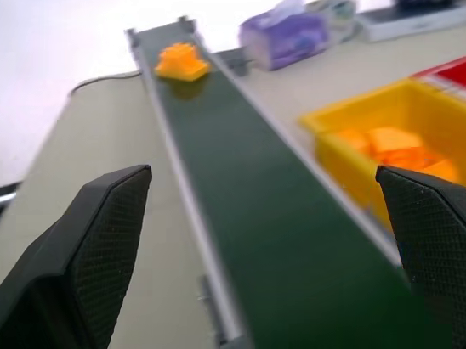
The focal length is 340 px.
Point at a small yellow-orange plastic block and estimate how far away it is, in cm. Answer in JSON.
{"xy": [181, 60], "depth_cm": 39.5}
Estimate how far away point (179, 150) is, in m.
0.270
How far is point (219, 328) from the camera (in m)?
0.145
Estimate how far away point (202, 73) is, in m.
0.400
